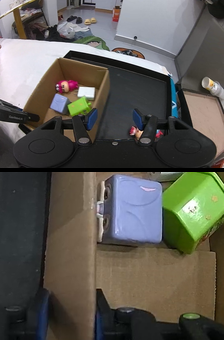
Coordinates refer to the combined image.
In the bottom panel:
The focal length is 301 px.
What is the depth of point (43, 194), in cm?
22.9
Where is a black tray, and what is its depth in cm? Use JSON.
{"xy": [10, 181], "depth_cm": 22.5}
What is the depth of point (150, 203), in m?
0.195
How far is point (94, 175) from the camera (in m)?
0.139
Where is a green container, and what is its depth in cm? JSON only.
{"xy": [196, 207], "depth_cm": 20.1}
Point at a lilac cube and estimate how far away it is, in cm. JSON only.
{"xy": [132, 214], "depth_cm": 19.0}
